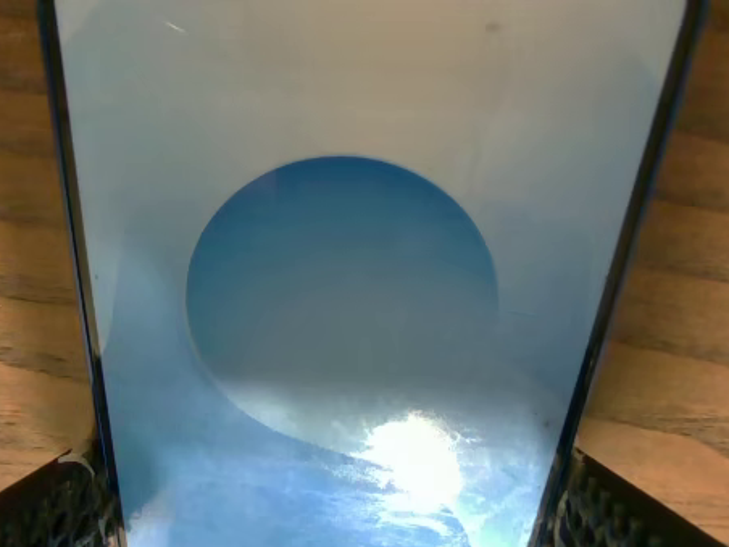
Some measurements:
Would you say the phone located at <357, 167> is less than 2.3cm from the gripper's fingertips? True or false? false
